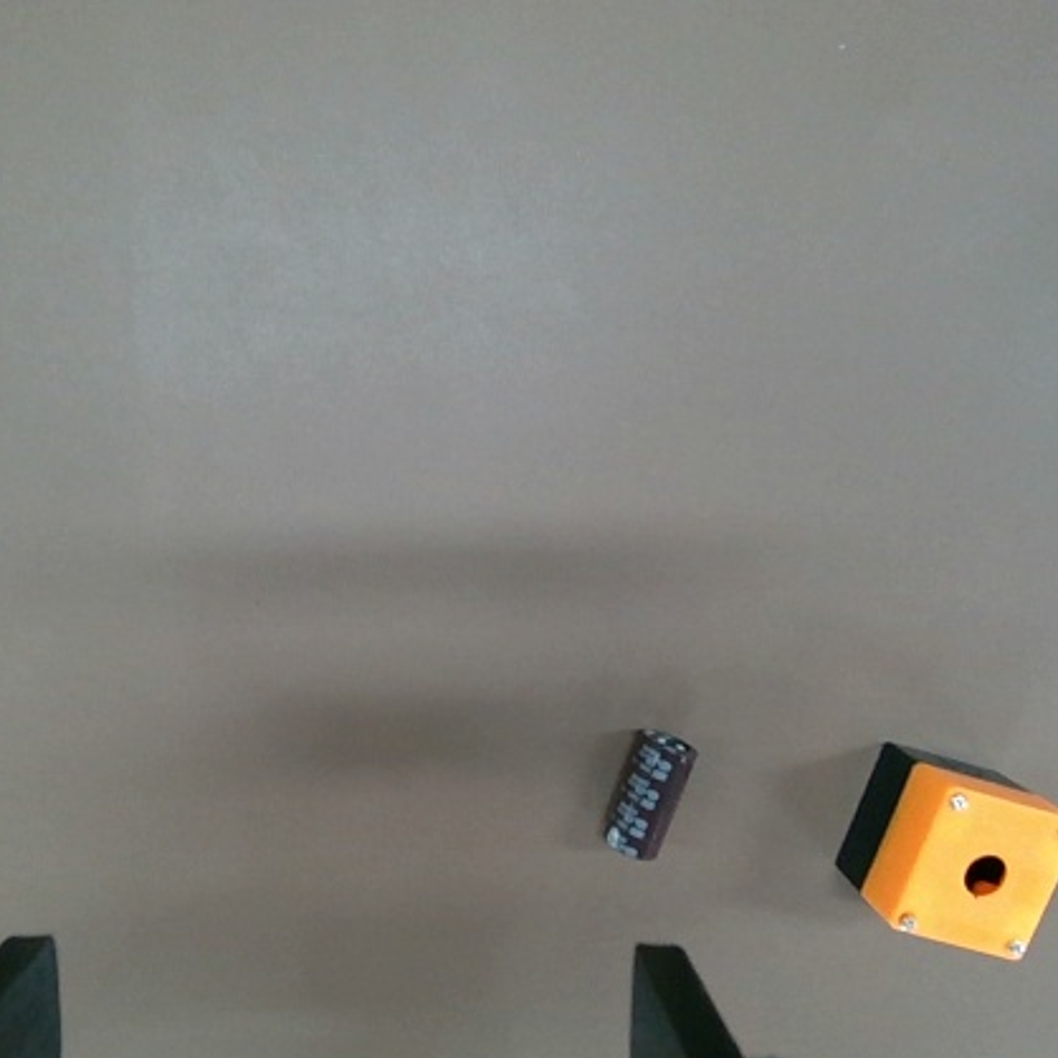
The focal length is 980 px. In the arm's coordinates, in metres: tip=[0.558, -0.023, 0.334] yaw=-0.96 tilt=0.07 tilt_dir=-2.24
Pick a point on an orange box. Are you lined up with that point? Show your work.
Orange box: pixel (963, 854)
Where the gripper would land: (376, 605)
Error right in the picture ≈ 0.278 m
Error up in the picture ≈ -0.117 m
Picture right, in the arm's axes = (cos(yaw), sin(yaw)) = (cos(-0.96), sin(-0.96)) = (0.574, -0.819)
Picture up, in the arm's axes = (-sin(yaw), cos(yaw)) = (0.819, 0.574)
Move = error right × picture right + error up × picture up = 0.278 × (0.574, -0.819) + (-0.117) × (0.819, 0.574) = (0.064, -0.295) m
Goal = tip + move = (0.558, -0.023) + (0.064, -0.295) = (0.622, -0.318) m
Length of the move = √(0.064² + (-0.295)²) = 0.302 m
Lined up (within 0.02 m)? 0.302 ≥ 0.02, so no
